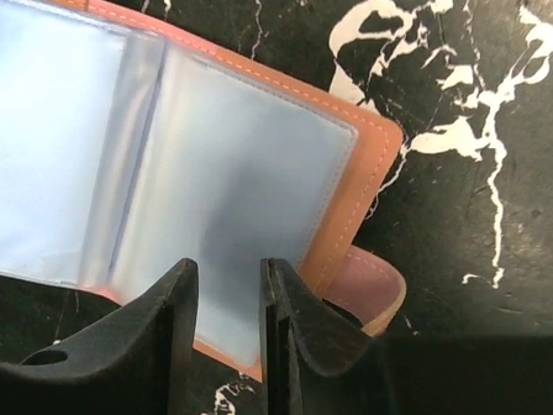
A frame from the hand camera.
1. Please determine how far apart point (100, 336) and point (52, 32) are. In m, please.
0.094 m
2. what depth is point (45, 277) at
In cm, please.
17.4 cm
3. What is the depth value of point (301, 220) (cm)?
15.1 cm
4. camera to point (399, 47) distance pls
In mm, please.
132 mm
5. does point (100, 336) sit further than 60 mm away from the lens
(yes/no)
yes
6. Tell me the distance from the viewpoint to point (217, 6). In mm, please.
140 mm
